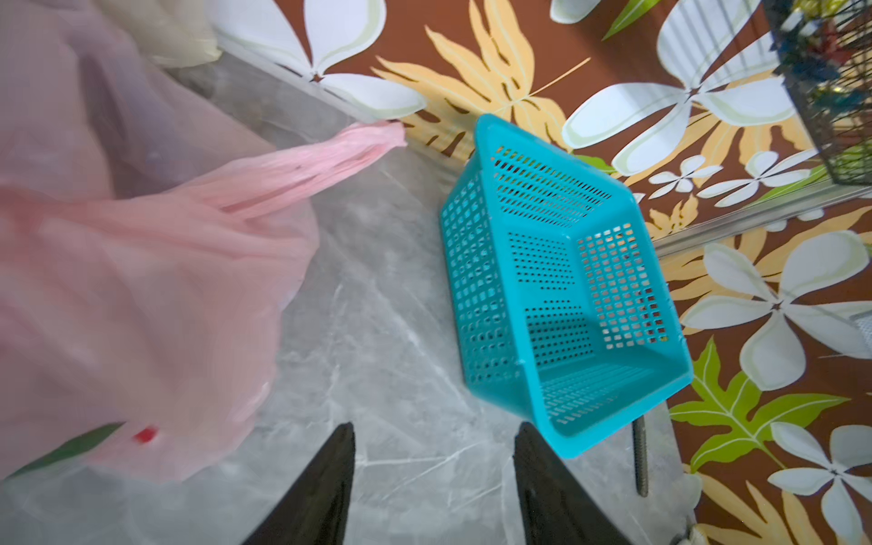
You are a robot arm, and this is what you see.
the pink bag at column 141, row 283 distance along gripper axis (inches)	1.1
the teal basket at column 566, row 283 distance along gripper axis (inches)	13.7
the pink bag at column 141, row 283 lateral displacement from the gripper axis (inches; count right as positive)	-3.9
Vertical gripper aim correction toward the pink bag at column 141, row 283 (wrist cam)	up
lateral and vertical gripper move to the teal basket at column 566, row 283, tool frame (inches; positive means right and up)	8.0, -5.6
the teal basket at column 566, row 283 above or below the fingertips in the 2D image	above
